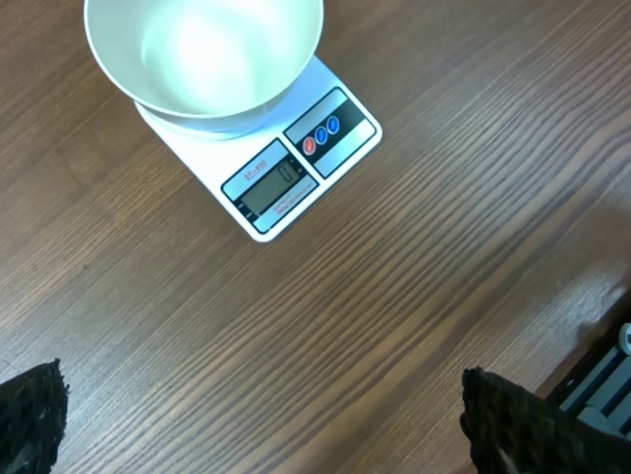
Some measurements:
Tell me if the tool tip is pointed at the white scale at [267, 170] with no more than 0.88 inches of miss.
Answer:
no
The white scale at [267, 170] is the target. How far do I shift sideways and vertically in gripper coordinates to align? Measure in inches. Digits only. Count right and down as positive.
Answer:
(-0.2, 1.5)
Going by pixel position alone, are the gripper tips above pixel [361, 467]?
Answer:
yes
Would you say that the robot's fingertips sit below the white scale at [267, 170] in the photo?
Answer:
yes
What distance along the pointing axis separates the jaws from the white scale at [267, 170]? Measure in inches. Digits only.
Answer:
11.1
